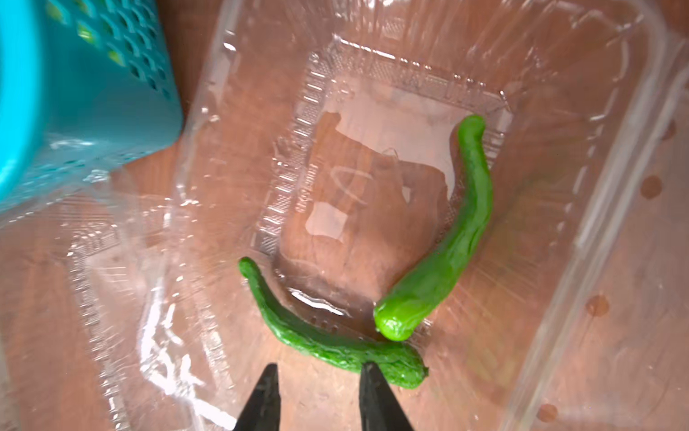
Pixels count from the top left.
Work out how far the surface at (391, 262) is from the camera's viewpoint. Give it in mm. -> 157 mm
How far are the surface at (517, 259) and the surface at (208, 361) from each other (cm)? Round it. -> 18 cm
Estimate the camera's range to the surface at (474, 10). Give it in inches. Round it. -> 6 in
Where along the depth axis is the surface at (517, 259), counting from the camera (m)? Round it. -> 0.15 m
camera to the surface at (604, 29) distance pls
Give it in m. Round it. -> 0.13 m
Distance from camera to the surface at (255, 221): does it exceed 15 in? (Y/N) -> N
